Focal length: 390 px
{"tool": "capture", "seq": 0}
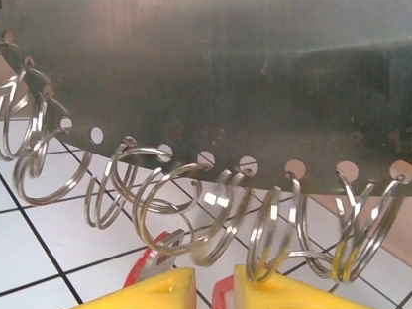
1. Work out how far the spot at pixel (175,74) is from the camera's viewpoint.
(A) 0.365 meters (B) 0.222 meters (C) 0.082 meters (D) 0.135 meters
(C)
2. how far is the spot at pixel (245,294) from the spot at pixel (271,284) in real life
0.007 meters
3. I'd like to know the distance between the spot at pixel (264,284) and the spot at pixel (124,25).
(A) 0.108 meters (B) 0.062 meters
(B)
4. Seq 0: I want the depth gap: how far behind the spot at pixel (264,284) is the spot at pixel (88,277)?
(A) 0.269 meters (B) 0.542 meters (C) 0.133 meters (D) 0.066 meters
(A)
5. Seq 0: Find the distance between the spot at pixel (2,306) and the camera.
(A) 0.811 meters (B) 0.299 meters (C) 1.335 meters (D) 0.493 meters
(B)
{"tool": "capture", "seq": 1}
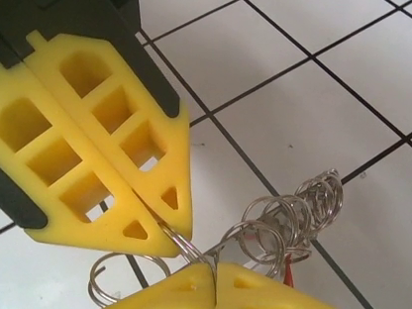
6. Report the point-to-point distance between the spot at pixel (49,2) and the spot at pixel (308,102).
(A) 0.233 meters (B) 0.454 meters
(A)
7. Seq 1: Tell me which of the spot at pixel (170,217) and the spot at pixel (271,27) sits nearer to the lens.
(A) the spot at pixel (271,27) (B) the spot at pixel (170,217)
(B)
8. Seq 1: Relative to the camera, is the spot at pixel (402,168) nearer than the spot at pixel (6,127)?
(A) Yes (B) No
(B)
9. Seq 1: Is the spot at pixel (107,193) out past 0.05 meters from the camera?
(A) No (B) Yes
(B)
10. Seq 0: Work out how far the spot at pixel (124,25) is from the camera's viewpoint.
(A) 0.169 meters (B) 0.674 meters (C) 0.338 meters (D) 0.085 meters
(D)
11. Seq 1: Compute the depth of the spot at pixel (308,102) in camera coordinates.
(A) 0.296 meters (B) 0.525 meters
(A)
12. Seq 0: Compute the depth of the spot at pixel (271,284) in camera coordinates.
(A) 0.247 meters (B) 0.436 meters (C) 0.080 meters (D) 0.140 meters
(C)
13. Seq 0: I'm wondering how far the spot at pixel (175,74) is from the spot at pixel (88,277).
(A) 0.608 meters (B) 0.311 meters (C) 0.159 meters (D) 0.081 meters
(B)
